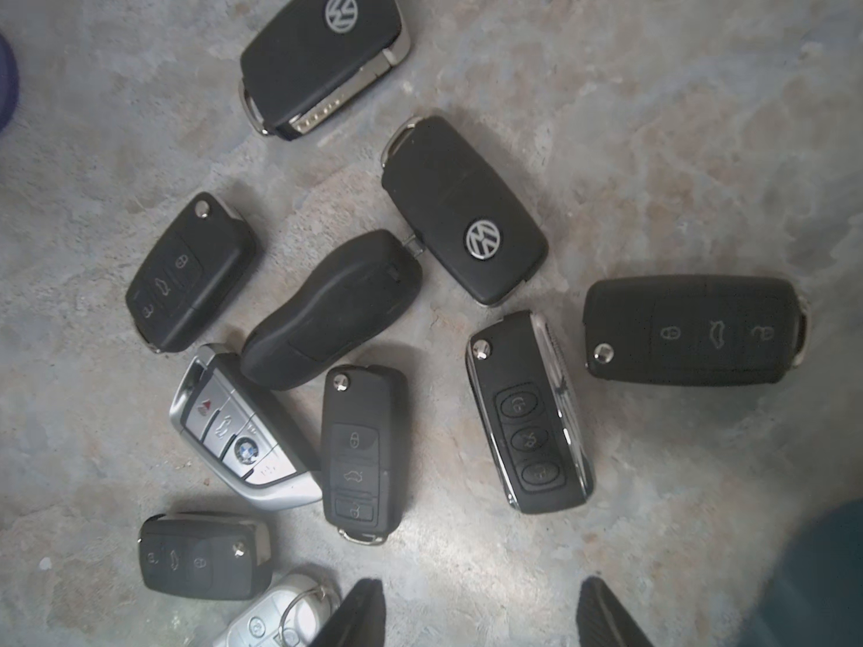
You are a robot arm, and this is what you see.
Operator: If the gripper fingers can only open to 6 cm, is the black key near column 465, row 214 too wide to fit between them?
[1] No [2] Yes
Robot: [1] No
Operator: As seen in the frame, should the black key near column 465, row 214 be carried up or down to reach the car key near column 675, row 329?
[1] down [2] up
Robot: [1] down
Operator: What horizontal direction, left or right, takes the car key near column 675, row 329 to the black key near column 465, row 214 in this picture?
[1] right [2] left
Robot: [2] left
